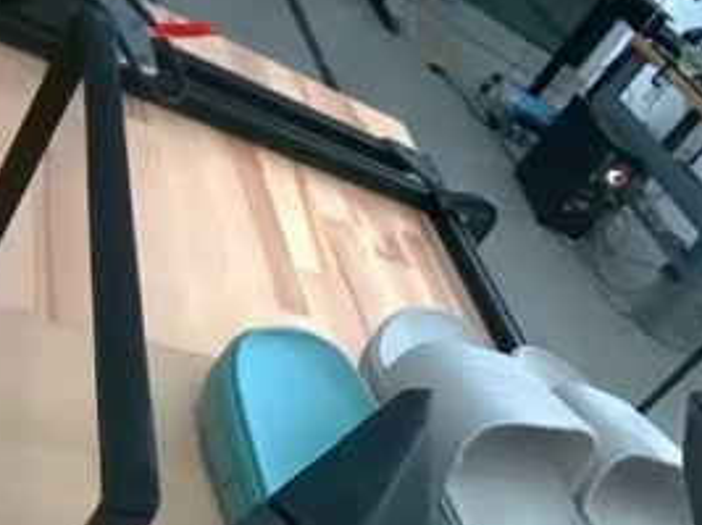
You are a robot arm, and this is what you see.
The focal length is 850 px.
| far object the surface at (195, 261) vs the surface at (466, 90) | surface at (466, 90) |
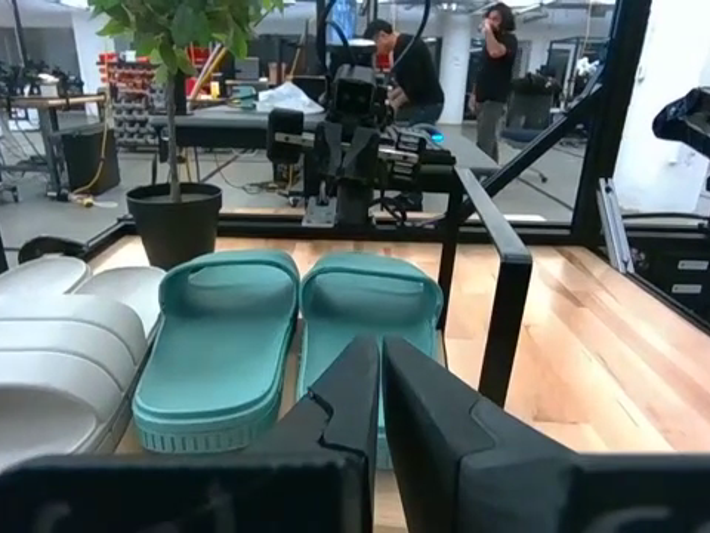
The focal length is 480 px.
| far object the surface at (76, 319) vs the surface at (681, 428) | surface at (681, 428) |
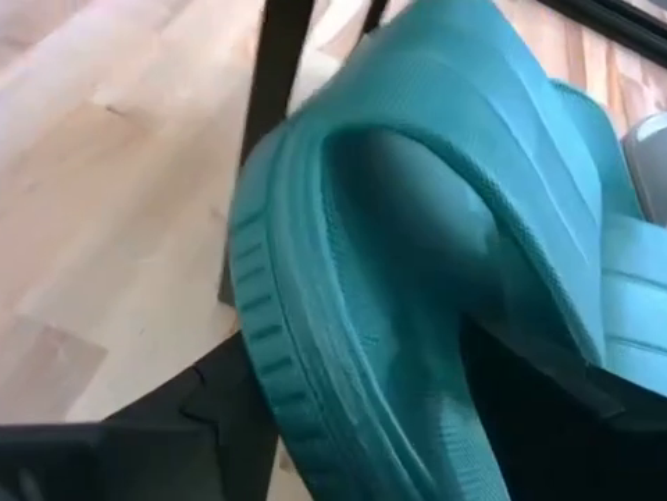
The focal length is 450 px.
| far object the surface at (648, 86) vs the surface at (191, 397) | surface at (648, 86) |
